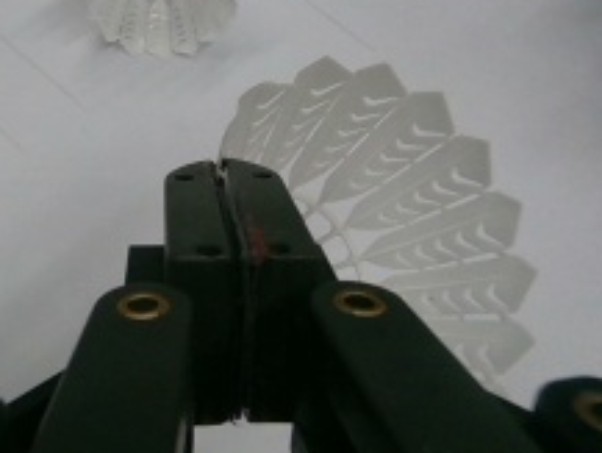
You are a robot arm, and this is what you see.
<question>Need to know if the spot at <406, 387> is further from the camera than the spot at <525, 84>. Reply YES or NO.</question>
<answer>NO</answer>
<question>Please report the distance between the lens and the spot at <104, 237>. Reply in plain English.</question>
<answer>The depth is 211 millimetres.</answer>
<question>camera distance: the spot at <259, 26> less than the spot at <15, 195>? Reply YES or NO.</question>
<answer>NO</answer>
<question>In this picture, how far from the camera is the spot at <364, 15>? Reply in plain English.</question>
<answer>Its depth is about 299 millimetres.</answer>
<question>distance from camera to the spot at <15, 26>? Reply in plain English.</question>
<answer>It's about 240 millimetres away.</answer>
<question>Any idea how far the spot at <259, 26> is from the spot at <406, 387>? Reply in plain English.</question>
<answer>roughly 239 millimetres</answer>
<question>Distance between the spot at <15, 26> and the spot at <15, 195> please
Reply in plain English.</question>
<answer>~82 millimetres</answer>
